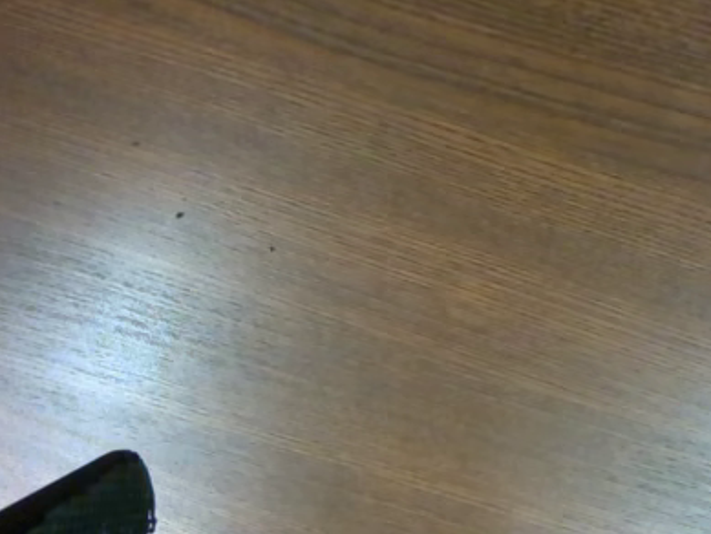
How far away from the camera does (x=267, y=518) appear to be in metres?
0.309

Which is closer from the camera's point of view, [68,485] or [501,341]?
[68,485]

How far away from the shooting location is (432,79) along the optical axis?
213 mm

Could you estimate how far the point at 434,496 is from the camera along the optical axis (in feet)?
0.908

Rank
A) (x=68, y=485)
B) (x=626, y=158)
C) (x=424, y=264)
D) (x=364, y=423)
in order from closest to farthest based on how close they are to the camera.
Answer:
(x=68, y=485), (x=626, y=158), (x=424, y=264), (x=364, y=423)

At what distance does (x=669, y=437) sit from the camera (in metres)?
0.234

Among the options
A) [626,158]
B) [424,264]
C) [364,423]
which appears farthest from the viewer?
[364,423]

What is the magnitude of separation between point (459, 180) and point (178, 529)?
0.788ft

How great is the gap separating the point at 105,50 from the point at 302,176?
9.0cm

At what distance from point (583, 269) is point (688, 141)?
60 millimetres

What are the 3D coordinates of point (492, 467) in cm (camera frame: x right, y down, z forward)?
(6.2, 9.1, 26.2)

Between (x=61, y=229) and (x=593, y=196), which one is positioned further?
(x=61, y=229)

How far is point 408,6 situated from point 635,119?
89 millimetres

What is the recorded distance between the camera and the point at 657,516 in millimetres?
248

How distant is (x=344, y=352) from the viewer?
0.263 m

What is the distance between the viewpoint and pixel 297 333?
0.874 feet

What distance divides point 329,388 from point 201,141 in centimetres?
11.8

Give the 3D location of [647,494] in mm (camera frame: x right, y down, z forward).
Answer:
(129, 101, 245)

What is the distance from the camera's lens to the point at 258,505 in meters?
0.308

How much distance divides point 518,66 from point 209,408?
20.7 centimetres

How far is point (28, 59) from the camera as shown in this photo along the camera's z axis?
0.842 ft

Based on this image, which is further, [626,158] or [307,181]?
[307,181]

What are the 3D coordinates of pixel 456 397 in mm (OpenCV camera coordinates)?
(44, 57, 255)
